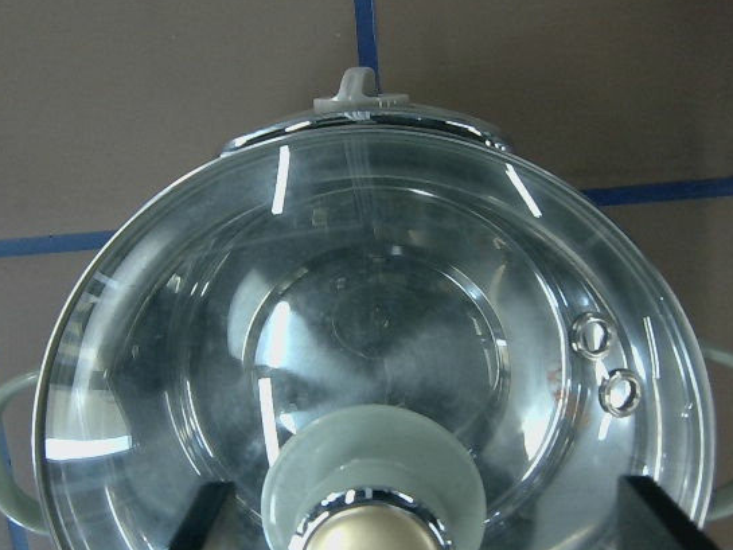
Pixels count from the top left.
Operator: what depth is the surface at 24,429 at
Give it in mm.
Robot: 382
Operator: Check whether the surface at 388,51 lies at a greater depth than the surface at 662,459.
Robot: yes
Operator: So how far away from us is the surface at 273,476 in this picture in mm?
Robot: 194
Operator: Any idea how far the surface at 273,476 is from the surface at 388,51 in mm?
Robot: 227
Operator: Let me know the depth of the surface at 467,527. Give it in mm.
Robot: 187
